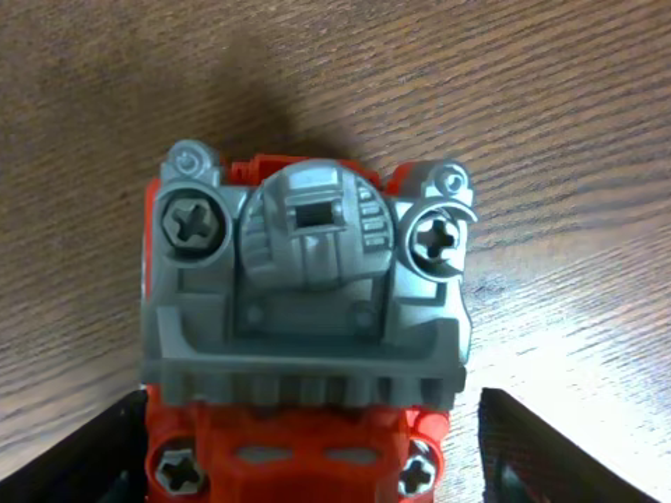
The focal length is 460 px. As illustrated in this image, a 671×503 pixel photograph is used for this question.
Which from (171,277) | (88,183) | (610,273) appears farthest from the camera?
(610,273)

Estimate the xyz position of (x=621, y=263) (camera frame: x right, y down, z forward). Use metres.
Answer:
(0.089, 0.004, 0.146)

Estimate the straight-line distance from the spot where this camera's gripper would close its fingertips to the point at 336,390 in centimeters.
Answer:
2.2

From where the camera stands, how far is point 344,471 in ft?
0.240

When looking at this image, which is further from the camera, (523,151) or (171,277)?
(523,151)

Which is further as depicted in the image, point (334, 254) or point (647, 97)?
point (647, 97)

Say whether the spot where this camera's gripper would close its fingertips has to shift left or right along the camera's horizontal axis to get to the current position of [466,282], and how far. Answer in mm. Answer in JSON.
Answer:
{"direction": "right", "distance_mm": 46}

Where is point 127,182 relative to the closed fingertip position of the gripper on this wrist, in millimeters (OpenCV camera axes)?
(-51, -54, 27)

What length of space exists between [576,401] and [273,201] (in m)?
0.129

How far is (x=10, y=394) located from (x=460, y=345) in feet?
0.420

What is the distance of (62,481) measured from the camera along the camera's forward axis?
60 mm

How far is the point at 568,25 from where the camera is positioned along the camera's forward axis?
133 mm

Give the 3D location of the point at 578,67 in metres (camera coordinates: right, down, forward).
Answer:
(0.070, -0.053, 0.135)

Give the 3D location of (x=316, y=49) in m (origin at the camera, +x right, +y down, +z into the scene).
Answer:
(-0.005, -0.055, 0.124)

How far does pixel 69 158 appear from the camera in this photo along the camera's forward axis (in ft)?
0.390

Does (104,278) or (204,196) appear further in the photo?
(104,278)

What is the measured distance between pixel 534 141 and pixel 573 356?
0.228ft

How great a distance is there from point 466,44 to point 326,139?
0.048 meters

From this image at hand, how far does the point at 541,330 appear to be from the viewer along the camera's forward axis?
0.480 ft

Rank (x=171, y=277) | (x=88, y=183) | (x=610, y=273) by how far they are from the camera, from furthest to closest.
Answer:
(x=610, y=273) → (x=88, y=183) → (x=171, y=277)

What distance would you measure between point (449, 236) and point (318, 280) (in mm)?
25

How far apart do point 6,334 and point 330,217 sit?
108mm

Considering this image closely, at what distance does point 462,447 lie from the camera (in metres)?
0.149

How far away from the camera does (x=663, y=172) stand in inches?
5.65

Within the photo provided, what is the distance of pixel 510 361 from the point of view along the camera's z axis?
14.6 cm

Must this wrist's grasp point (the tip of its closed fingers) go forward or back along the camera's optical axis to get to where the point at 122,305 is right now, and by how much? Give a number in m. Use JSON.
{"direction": "forward", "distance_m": 0.032}

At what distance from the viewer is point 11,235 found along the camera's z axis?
0.392 feet
